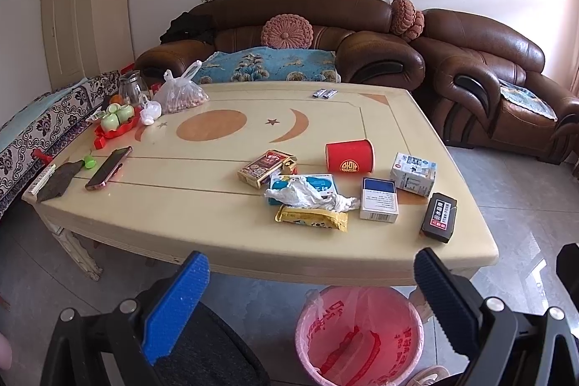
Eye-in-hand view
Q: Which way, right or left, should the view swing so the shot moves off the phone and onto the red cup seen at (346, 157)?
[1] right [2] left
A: [1]
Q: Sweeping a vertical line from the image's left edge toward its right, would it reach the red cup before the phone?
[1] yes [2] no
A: [2]
